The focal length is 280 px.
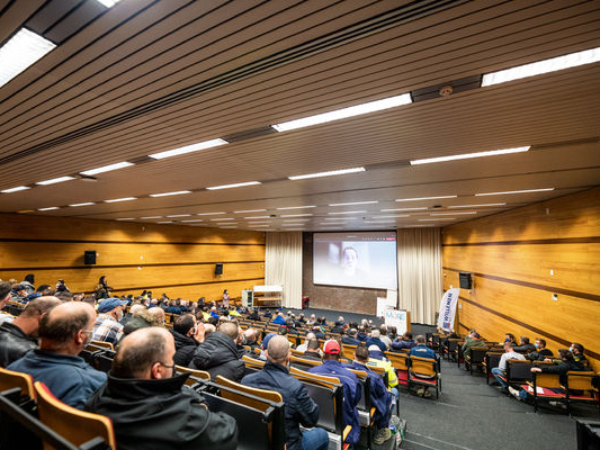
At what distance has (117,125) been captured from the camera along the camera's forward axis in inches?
123

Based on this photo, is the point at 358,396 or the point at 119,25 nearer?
the point at 119,25

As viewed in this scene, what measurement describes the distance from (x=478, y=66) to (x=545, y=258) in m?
7.24

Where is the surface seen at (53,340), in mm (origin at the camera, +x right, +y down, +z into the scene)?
(-1520, 712, 1738)

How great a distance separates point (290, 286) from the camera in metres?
18.5

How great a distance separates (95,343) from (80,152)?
8.63 ft

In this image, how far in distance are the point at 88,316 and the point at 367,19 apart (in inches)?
101

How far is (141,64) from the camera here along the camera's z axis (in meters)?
2.07

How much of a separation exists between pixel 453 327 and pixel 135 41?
13.9 m

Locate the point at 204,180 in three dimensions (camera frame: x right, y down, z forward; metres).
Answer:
(-1.87, -0.87, 5.50)

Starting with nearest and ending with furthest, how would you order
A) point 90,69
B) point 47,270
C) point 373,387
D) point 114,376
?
point 114,376 → point 90,69 → point 373,387 → point 47,270

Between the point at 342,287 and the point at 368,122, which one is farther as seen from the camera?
the point at 342,287

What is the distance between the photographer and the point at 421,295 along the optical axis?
14814mm

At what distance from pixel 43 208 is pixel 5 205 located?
879 millimetres

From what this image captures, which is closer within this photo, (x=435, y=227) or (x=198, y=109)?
(x=198, y=109)

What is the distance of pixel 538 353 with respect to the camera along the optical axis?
606 centimetres

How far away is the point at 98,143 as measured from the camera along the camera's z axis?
3.66m

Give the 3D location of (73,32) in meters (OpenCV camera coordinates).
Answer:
(-1.43, -1.22, 1.78)

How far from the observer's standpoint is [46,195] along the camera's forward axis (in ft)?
23.0

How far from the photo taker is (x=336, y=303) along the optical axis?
17.3m

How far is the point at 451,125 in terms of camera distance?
2.97 meters

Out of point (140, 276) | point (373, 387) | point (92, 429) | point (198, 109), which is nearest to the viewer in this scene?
point (92, 429)

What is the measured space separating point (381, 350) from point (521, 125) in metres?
4.96
